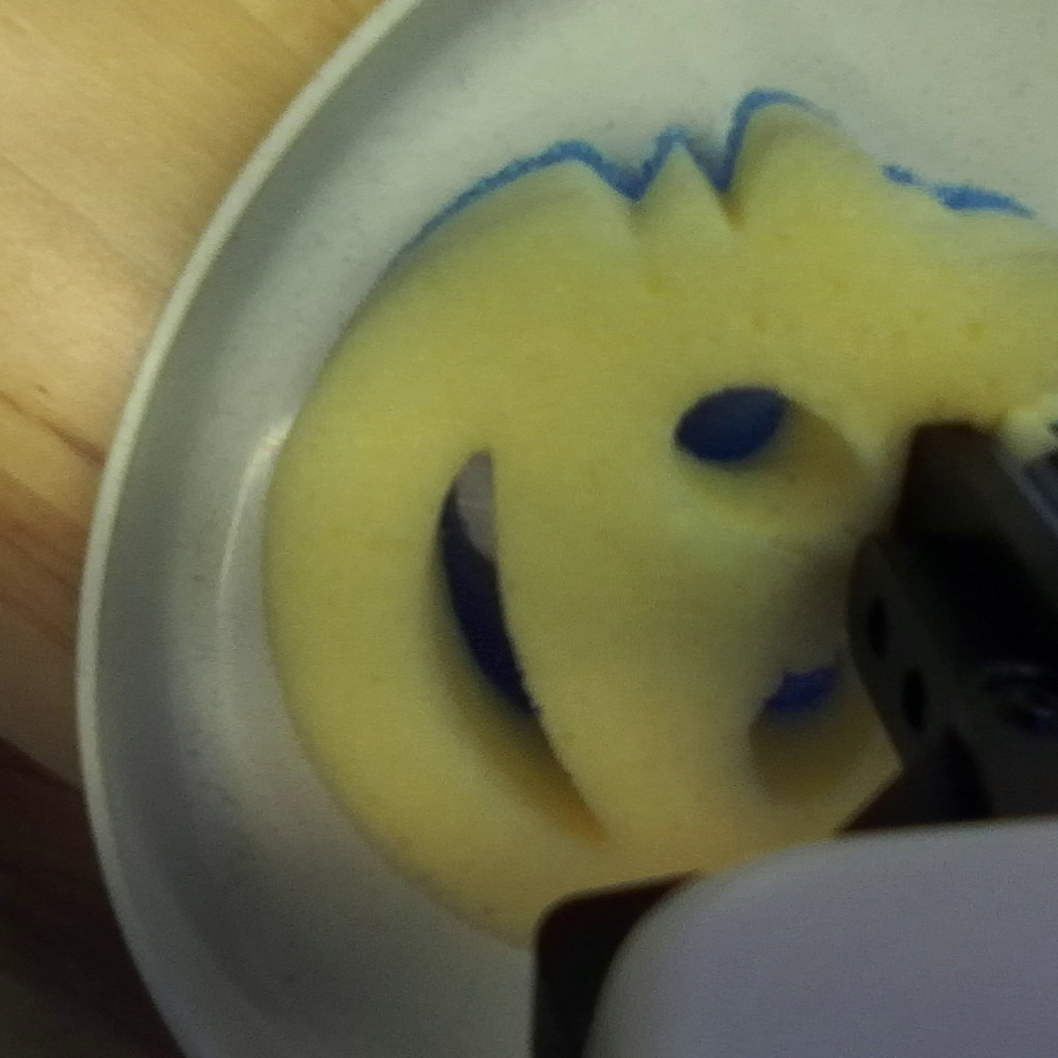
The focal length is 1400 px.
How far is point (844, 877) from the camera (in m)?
0.076
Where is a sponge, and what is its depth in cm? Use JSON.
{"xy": [619, 330], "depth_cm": 15.1}
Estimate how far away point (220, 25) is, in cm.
17.9
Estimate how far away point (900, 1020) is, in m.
0.068
